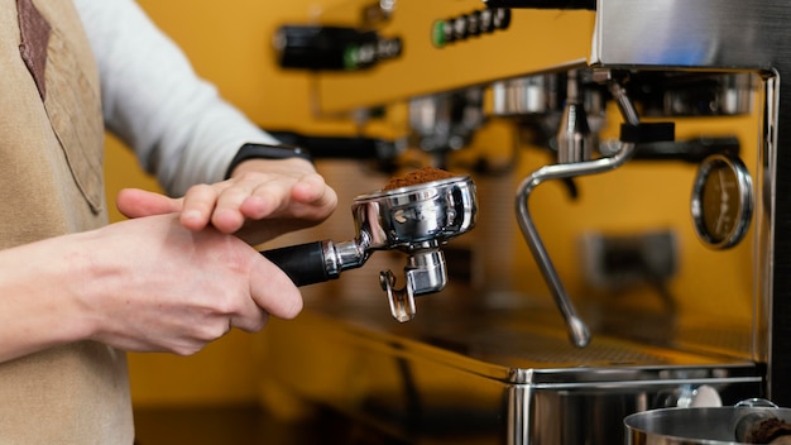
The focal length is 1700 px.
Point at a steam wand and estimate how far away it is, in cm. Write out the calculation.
Position in the image: (567, 173)
Edge pixels: (573, 343), (608, 72)
Apparent size = √((608 − 573)² + (343 − 72)²) = 273 px
Real size ≈ 20.5 cm
Depth = focal length × real size / apparent size = 1700 × 20.5 / 273 = 127.7 cm
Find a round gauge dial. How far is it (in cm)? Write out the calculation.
Position in the image: (722, 201)
Edge pixels: (720, 248), (723, 154)
Apparent size = √((723 − 720)² + (248 − 154)²) = 94 px
Real size ≈ 7.2 cm
Depth = focal length × real size / apparent size = 1700 × 7.2 / 94 = 130.2 cm
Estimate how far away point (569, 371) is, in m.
1.175
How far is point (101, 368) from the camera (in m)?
1.160
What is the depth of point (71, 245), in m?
1.047
